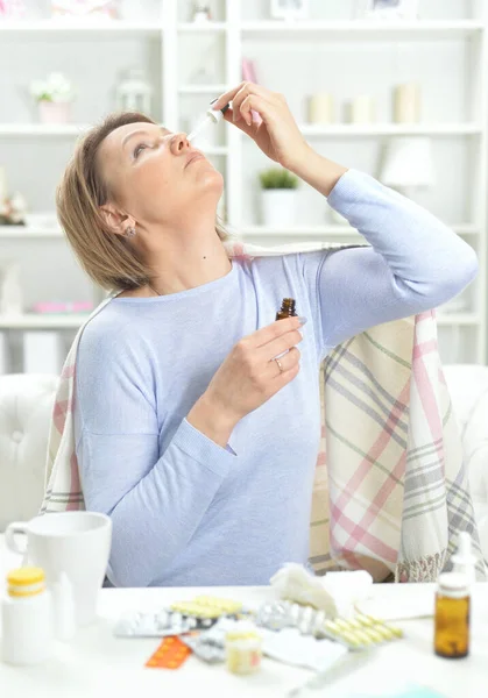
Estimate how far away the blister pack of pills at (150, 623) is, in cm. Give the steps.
Edges: (116, 624), (196, 623)
Real size ≈ 7.5 cm
Size in pixels = sqrt((196 - 116)^2 + (624 - 623)^2) = 80 px
Focal length ≈ 1480 px
Distance from the camera = focal length * real size / size in pixels = 1480 * 7.5 / 80 = 138.8 cm
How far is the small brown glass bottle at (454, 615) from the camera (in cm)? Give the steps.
Edges: (453, 572), (451, 658)
Real size ≈ 7.7 cm
Size in pixels = sqrt((453 - 451)^2 + (658 - 572)^2) = 86 px
Distance from the camera = focal length * real size / size in pixels = 1480 * 7.7 / 86 = 132.5 cm
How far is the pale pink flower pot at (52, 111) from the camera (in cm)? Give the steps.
Edges: (38, 112), (70, 112)
Real size ≈ 10.2 cm
Size in pixels = 70 - 38 = 32 px
Distance from the camera = focal length * real size / size in pixels = 1480 * 10.2 / 32 = 471.7 cm
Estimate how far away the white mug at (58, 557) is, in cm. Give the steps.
Edges: (78, 511), (78, 625)
Real size ≈ 10.6 cm
Size in pixels = 625 - 511 = 114 px
Distance from the camera = focal length * real size / size in pixels = 1480 * 10.6 / 114 = 137.6 cm
